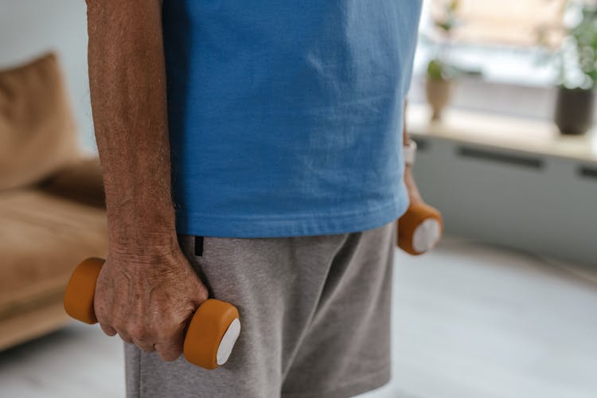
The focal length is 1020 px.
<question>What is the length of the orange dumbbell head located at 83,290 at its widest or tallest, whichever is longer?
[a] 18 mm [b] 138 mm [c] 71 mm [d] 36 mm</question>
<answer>[c]</answer>
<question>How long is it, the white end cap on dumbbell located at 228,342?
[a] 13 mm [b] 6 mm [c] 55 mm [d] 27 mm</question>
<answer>[c]</answer>
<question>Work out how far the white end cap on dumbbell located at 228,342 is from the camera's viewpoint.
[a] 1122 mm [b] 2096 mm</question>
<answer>[a]</answer>
